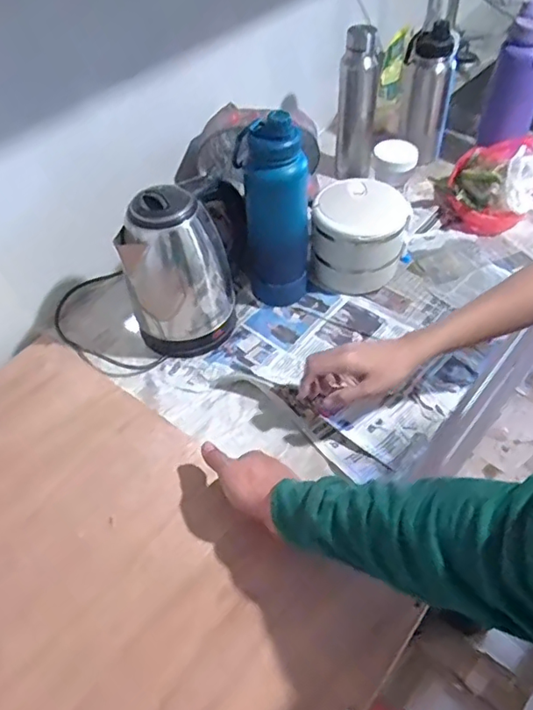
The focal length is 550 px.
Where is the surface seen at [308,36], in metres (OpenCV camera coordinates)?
(0.086, -0.656, 1.132)

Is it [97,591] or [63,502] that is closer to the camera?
[97,591]

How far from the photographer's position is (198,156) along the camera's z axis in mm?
990

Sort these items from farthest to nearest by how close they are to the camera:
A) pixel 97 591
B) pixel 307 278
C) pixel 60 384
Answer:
1. pixel 307 278
2. pixel 60 384
3. pixel 97 591

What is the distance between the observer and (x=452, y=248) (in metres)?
0.95

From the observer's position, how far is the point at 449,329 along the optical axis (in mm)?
652

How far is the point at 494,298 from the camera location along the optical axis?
0.66m

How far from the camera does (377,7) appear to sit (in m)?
1.25

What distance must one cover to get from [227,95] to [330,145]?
252 millimetres

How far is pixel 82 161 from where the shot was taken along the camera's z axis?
105.9 cm

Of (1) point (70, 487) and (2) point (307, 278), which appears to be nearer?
(1) point (70, 487)

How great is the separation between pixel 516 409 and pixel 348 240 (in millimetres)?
1262

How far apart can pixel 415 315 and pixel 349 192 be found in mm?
222

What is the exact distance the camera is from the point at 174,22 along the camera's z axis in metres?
1.03

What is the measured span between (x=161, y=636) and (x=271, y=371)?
1.255 feet

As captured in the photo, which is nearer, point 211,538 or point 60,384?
point 211,538

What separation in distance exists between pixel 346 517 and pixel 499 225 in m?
0.71

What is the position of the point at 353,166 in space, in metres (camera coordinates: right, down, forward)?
(0.182, -0.394, 1.146)

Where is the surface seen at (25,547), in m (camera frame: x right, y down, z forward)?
(-0.264, 0.211, 0.603)

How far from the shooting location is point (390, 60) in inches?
51.50

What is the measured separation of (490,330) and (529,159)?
482 mm

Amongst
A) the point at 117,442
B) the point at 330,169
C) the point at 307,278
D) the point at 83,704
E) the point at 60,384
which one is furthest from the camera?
the point at 330,169

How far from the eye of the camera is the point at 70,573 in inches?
23.02
